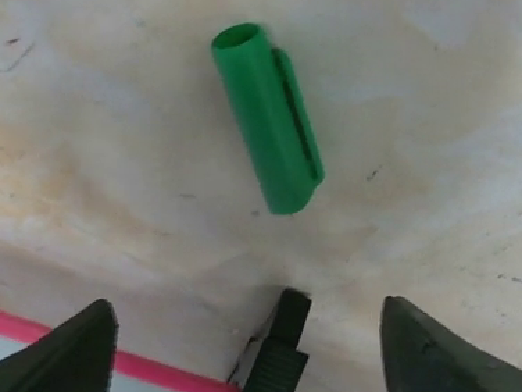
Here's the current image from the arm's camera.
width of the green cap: 1.4cm
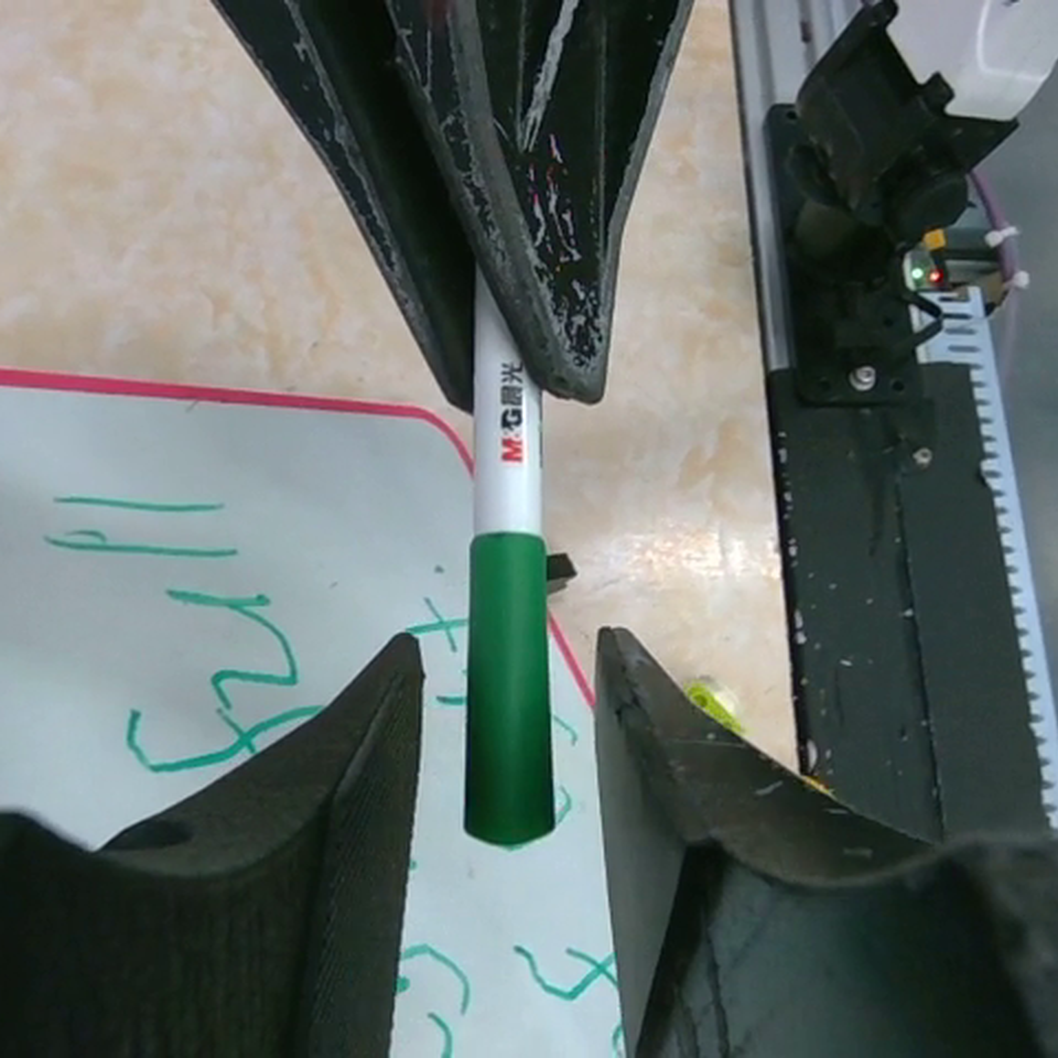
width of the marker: 1.1cm
